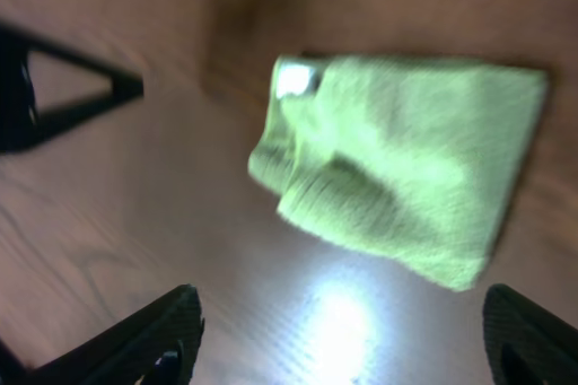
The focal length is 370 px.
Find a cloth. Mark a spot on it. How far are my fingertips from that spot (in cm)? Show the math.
Where the fingertips would meet: pixel (335, 314), depth: about 9.5 cm
Cloth: pixel (386, 157), depth: about 22.8 cm
Ahead = object depth - fingertip depth = 22.8 - 9.5 = 13.3 cm
Right of the fingertips: about 3.1 cm
Down from the fingertips: about -4.9 cm
Total distance = sqrt(ahead^2 + right^2 + down^2) = sqrt(13.3^2 + 3.1^2 + (-4.9)^2) = 14.5 cm
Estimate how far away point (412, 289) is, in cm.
24.9
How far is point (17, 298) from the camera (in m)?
0.435
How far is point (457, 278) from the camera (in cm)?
22.6
